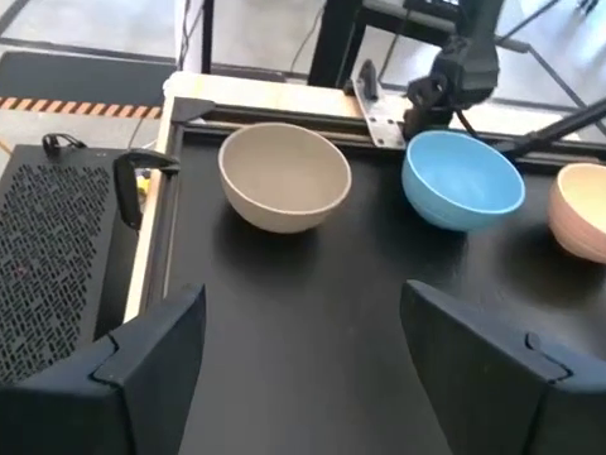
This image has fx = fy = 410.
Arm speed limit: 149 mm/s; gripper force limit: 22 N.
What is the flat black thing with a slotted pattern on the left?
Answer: A perforated black panel
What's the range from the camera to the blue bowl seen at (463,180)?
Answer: 21.7 in
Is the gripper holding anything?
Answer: No, the gripper's jaws are open and empty.
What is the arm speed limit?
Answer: The arm speed limit is 149 mm/s.
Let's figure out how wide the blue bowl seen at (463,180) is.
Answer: 5.9 in
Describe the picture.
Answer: Seen from above an open gripper, three bowls in grey-brown, blue and pink sit in a row on a black surface with a light wooden edge, with dark robot hardware behind.
